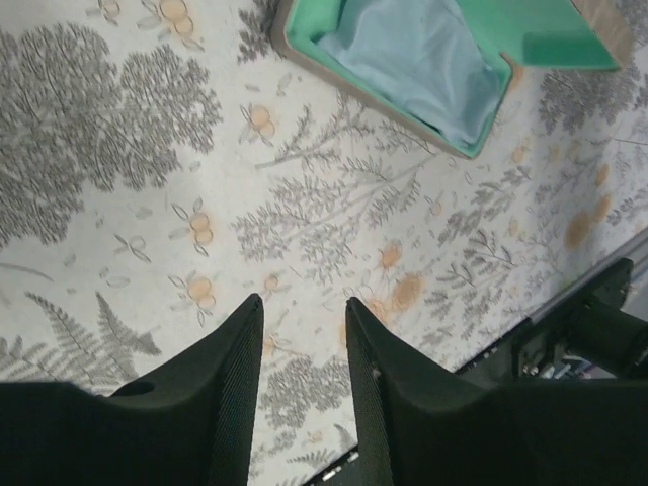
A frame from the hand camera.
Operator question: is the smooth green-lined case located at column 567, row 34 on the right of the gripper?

Yes

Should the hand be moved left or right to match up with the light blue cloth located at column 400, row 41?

Confirmed: right.

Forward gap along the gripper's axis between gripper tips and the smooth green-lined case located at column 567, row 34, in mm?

Approx. 141 millimetres.

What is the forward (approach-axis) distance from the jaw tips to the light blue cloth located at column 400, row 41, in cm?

15.0 centimetres more.

